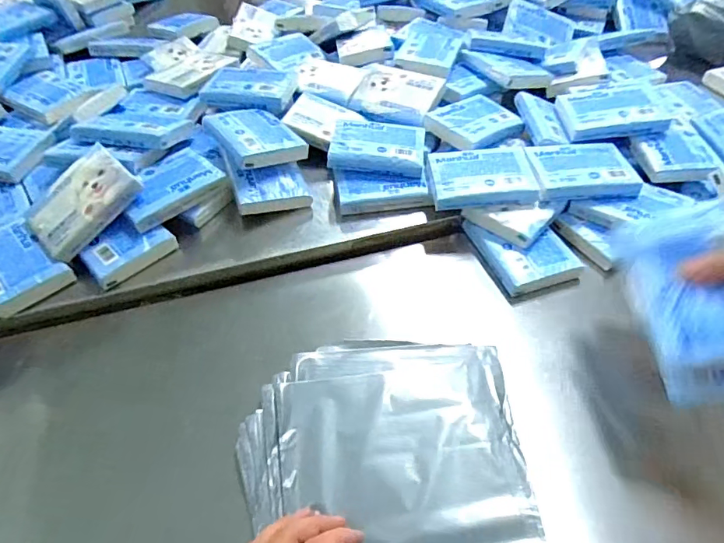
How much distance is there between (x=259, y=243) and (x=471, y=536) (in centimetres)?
36.6

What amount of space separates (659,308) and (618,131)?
295mm

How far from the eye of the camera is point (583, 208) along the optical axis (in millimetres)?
557

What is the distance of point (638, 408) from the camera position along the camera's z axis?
45.7 cm

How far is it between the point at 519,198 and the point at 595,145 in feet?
0.450

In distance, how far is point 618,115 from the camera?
1.925 feet

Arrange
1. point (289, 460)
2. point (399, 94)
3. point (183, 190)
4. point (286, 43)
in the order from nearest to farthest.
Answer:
point (289, 460)
point (183, 190)
point (399, 94)
point (286, 43)

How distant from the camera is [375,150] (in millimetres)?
570

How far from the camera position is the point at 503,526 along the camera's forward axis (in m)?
0.354

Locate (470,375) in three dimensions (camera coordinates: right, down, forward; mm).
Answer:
(102, 98, 445)

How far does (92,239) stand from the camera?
505 millimetres

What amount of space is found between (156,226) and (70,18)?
576 millimetres

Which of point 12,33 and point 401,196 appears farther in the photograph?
point 12,33

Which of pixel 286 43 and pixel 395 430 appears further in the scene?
pixel 286 43

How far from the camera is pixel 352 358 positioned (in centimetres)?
45.3

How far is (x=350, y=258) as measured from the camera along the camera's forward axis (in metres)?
0.558

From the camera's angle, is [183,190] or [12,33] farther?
[12,33]

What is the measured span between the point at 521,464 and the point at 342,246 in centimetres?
29.6

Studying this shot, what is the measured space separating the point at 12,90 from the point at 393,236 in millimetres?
575

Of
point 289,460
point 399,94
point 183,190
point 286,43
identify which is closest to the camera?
point 289,460

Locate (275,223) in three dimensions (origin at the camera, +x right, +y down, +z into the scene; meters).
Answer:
(-0.103, -0.058, 0.569)

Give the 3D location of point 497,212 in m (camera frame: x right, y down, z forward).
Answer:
(0.153, -0.066, 0.533)

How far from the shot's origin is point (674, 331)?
359 millimetres
